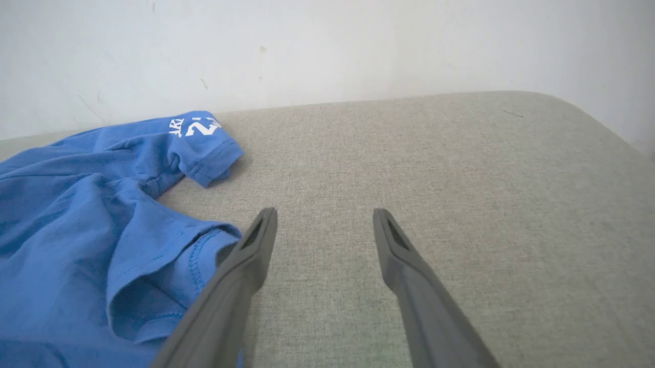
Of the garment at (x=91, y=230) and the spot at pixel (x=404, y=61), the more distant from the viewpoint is the spot at pixel (x=404, y=61).
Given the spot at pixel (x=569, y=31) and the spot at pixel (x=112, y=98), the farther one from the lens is the spot at pixel (x=112, y=98).
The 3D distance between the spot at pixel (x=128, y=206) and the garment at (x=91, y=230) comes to 1.1 inches.
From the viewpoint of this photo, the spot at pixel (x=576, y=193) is 7.6 inches away.
